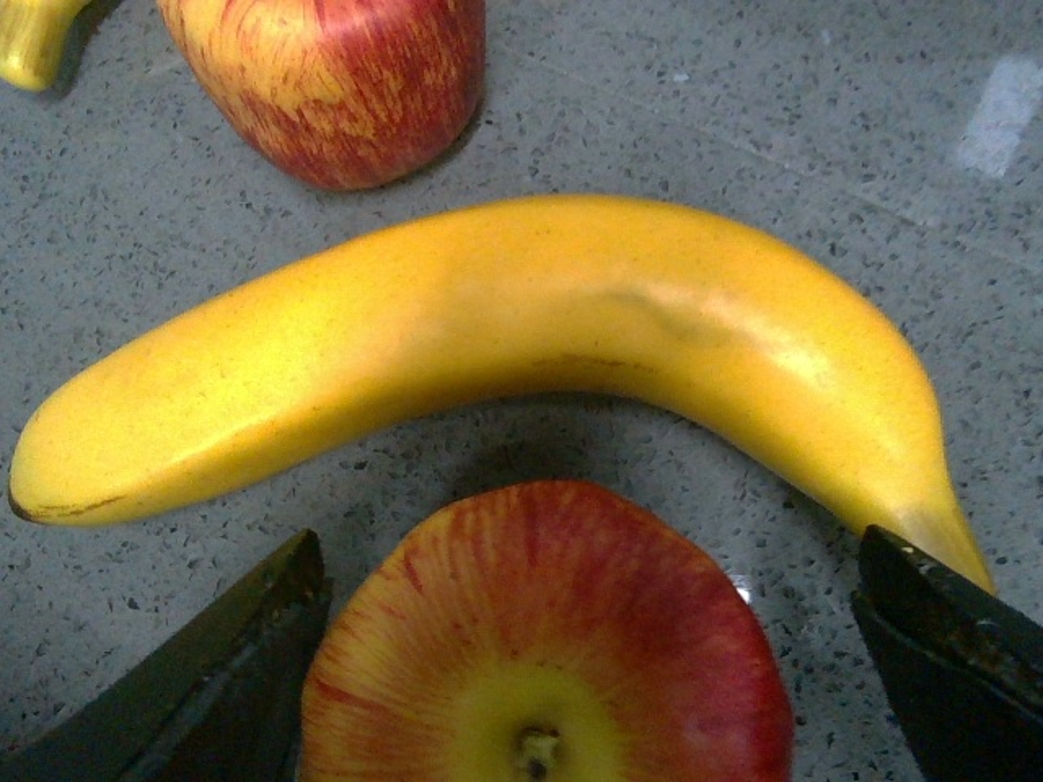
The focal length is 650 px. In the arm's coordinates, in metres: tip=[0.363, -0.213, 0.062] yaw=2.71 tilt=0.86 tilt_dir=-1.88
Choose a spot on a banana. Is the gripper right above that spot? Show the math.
Banana: at (491, 326)
Where the gripper would land: (578, 537)
Offset right in the image ≈ -0.016 m
Offset up in the image ≈ 0.039 m
Image right, in the arm's axes = (cos(yaw), sin(yaw)) = (cos(2.71), sin(2.71)) = (-0.908, 0.418)
Image up, in the arm's axes = (-sin(yaw), cos(yaw)) = (-0.418, -0.908)
Move = offset right × image right + offset up × image up = -0.016 × (-0.908, 0.418) + 0.039 × (-0.418, -0.908) = (-0.002, -0.042) m
New position = tip + move = (0.363, -0.213) + (-0.002, -0.042) = (0.361, -0.255) m
Distance to move = √((-0.002)² + (-0.042)²) = 0.042 m
Lined up (within 0.02 m)? 0.042 ≥ 0.02, so no
